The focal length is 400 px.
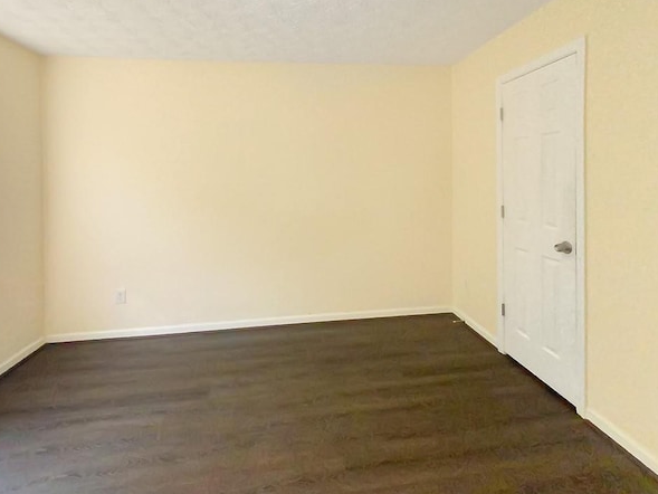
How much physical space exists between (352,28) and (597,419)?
2.94m

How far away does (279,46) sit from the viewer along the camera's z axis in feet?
10.8

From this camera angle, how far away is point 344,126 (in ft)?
12.8

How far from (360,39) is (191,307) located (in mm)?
2757

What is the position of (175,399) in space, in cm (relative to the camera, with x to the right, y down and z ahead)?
(-98, 97, 255)

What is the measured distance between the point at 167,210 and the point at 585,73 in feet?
10.8

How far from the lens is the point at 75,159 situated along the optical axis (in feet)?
11.5

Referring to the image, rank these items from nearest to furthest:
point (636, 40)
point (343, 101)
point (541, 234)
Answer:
point (636, 40), point (541, 234), point (343, 101)

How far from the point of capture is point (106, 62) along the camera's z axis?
11.4ft

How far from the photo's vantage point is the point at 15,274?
312cm

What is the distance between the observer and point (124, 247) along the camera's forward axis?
3.64 meters

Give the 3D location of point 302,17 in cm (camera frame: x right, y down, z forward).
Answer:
(-18, -155, 275)

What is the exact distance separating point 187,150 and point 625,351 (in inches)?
138

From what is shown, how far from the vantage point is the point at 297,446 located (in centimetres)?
205

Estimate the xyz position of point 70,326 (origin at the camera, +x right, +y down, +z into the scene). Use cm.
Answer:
(-233, 72, 360)

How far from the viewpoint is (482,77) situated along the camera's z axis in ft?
11.3

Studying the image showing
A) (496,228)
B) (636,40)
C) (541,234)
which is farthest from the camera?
(496,228)

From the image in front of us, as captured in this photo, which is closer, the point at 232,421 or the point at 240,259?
the point at 232,421

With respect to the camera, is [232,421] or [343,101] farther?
[343,101]

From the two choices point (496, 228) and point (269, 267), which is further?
point (269, 267)

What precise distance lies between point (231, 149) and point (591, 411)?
3334 millimetres

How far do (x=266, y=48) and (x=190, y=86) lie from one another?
806 millimetres

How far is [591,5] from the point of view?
220cm
